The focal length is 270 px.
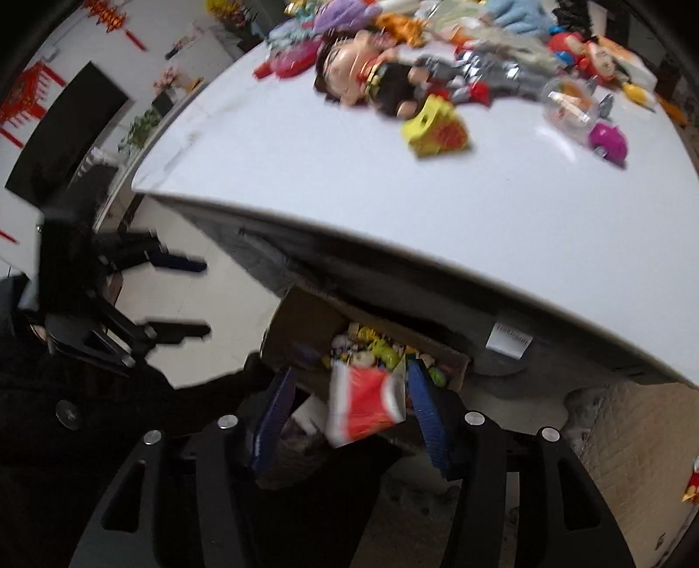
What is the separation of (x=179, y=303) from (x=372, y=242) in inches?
55.81

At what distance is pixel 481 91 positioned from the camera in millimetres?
127

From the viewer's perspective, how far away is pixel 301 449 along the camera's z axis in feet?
2.270

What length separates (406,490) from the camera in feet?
2.123

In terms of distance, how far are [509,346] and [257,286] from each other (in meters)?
1.028

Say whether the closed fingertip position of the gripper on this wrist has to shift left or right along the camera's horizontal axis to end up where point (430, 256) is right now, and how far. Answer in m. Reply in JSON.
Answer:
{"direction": "right", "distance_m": 0.036}

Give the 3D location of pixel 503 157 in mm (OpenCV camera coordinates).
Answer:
(91, -88, 125)

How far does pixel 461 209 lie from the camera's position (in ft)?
0.410

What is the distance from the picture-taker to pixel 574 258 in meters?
0.099

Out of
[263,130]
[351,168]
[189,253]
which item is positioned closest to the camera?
[351,168]

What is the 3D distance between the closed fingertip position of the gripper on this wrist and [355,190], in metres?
0.105

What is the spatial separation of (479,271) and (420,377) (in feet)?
0.182

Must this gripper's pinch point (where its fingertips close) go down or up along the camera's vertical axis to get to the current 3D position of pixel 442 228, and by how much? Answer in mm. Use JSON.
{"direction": "up", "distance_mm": 74}

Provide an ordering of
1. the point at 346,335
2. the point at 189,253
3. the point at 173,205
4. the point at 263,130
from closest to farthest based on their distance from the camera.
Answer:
1. the point at 263,130
2. the point at 173,205
3. the point at 346,335
4. the point at 189,253

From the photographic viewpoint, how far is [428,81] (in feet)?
0.420

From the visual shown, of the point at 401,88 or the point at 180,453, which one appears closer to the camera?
the point at 180,453

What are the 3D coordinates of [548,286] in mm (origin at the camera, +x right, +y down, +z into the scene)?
(92, -8, 101)

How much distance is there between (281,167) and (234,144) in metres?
0.094

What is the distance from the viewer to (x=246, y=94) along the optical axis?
0.256 meters

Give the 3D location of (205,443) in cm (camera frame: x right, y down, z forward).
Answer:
(-4.3, 4.1, 6.3)

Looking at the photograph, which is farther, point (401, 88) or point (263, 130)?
point (263, 130)

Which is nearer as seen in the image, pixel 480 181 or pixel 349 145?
pixel 480 181

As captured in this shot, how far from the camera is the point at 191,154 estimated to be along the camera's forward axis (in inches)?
9.72

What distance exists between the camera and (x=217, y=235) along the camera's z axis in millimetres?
397

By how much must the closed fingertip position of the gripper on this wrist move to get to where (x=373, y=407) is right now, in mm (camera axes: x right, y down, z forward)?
(25, 86, 171)

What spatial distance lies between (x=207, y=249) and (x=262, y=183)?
1.277 meters

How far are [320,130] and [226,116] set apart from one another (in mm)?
180
